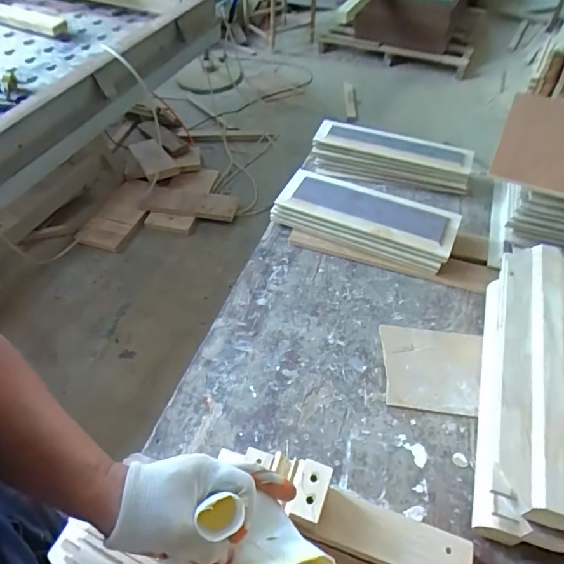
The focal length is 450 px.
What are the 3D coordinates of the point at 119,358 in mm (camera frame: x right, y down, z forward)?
(-572, 269, 1568)

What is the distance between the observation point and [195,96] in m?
2.550

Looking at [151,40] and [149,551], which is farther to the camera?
[151,40]

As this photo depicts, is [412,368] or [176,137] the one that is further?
[176,137]

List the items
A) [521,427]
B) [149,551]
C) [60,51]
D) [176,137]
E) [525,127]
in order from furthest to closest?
[176,137] > [60,51] > [525,127] > [521,427] > [149,551]

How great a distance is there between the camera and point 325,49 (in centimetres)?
260.4

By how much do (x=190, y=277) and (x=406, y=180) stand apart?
1.133 m

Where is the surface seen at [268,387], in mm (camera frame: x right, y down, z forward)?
(-21, 171, 727)

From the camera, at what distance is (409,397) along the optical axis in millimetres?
706

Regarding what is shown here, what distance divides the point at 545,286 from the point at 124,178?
1889 mm

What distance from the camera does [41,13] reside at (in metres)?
1.485

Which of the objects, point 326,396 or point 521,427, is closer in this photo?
point 521,427

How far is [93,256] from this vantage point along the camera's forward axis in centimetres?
179.1

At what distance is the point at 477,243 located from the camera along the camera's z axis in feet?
2.982

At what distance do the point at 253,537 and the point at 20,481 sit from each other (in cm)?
19.3

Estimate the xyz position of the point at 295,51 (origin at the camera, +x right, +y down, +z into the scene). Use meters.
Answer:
(0.080, -1.356, 2.629)

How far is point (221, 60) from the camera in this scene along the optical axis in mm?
2382

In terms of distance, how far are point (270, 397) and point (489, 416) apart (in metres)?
0.340

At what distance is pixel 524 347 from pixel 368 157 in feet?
1.808

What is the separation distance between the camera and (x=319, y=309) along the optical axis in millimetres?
828

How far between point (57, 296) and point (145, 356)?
43.8cm

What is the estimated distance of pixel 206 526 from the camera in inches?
13.14

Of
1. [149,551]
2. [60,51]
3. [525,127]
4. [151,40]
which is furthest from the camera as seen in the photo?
[60,51]
